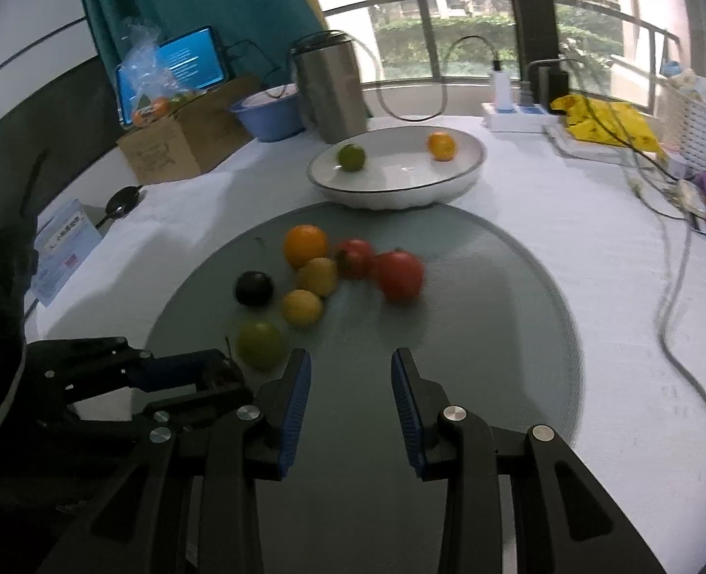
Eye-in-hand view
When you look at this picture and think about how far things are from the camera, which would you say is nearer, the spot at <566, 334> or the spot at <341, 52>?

The spot at <566, 334>

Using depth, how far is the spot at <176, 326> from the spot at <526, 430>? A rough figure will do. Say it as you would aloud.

Twenty-six centimetres

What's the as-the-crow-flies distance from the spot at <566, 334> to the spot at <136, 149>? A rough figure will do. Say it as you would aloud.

Seventy-two centimetres

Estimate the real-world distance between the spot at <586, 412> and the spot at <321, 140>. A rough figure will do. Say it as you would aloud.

Forty-eight centimetres

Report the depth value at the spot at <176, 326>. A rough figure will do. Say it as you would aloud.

Twenty-two centimetres

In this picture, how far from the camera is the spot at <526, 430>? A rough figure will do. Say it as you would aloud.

Eleven centimetres

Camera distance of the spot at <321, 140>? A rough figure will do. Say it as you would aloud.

Forty-four centimetres

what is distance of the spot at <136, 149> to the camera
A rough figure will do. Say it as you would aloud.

Forty-five centimetres

